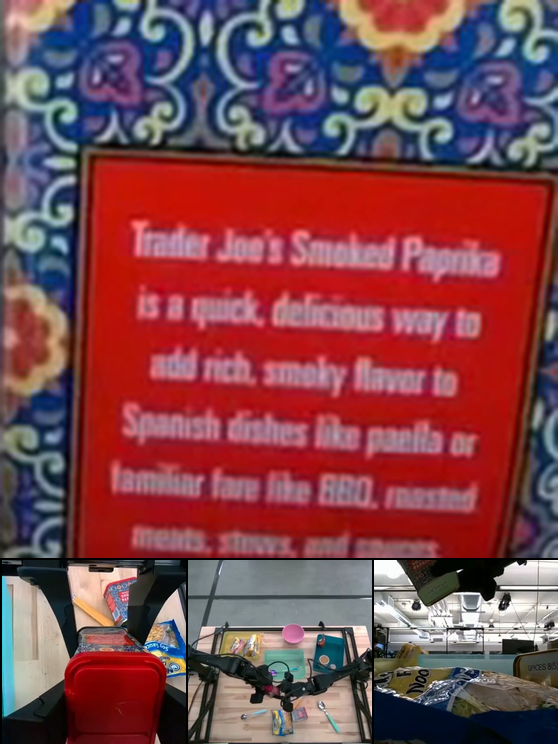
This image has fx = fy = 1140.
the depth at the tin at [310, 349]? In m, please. Approx. 0.075 m.
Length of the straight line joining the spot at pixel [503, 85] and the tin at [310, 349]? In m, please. Approx. 0.020 m.
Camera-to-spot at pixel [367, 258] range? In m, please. Approx. 0.074 m.
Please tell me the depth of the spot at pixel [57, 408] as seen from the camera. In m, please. Approx. 0.075 m.
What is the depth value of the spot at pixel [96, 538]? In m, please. Approx. 0.076 m.
